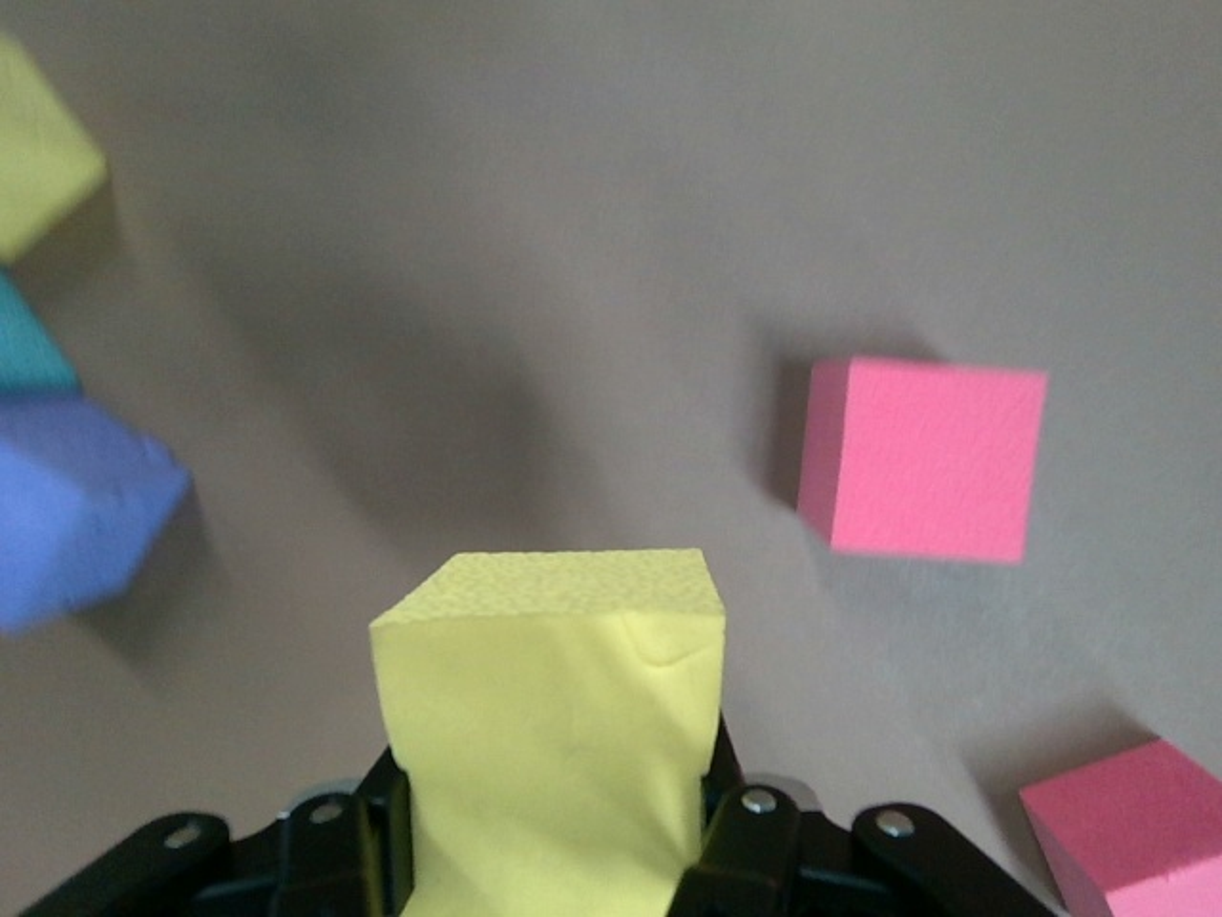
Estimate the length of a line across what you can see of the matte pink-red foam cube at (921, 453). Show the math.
Actual size ≈ 5.9 cm
Endpoints: (913, 555), (929, 363)
Size in the image = √((929 - 913)² + (555 - 363)²) = 193 px
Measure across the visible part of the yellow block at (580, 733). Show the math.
Actual size ≈ 5.5 cm
Endpoints: (390, 733), (715, 733)
Size in the image = 715 - 390 = 325 px
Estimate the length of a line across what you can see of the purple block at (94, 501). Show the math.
Actual size ≈ 8.0 cm
Endpoints: (94, 405), (94, 602)
Size in the image = 602 - 405 = 197 px
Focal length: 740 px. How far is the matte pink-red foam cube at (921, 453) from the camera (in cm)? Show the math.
Depth = focal length · actual size / size in the image = 740 · 5.9 / 193 = 22.6 cm
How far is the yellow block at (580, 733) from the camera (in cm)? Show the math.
Depth = focal length · actual size / size in the image = 740 · 5.5 / 325 = 12.5 cm
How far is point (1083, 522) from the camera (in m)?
0.280
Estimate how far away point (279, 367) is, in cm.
29.9
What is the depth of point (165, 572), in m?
0.312
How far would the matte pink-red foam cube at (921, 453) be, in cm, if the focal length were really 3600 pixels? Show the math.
Depth = focal length · actual size / size in the image = 3600 · 5.9 / 193 = 110.1 cm
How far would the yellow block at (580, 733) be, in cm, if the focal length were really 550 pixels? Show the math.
Depth = focal length · actual size / size in the image = 550 · 5.5 / 325 = 9.3 cm
